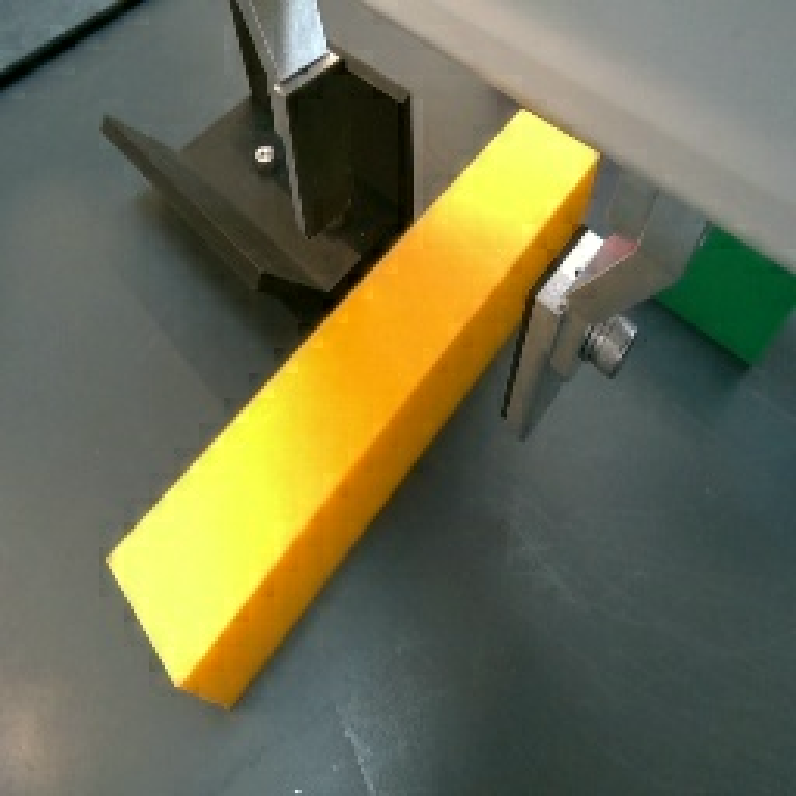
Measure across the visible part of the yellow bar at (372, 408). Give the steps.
True size ≈ 5.2 cm
Opposite edges: (298, 353), (425, 448)
Size in pixels = sqrt((425 - 298)^2 + (448 - 353)^2) = 159 px
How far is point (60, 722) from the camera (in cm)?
15.3
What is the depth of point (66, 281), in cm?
23.5
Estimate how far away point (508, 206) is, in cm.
18.2
